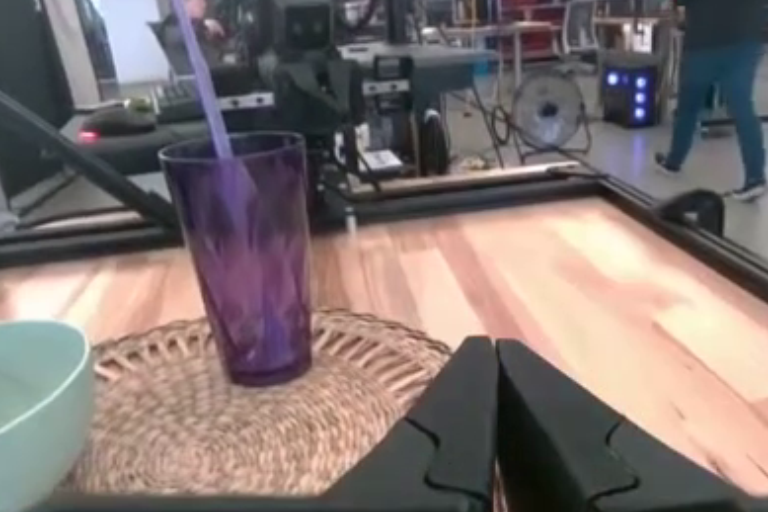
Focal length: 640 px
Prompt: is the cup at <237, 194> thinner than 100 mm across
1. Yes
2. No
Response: 1

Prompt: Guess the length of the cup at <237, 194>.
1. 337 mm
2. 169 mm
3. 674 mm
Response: 2

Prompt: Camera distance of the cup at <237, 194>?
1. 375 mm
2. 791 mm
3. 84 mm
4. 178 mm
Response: 1

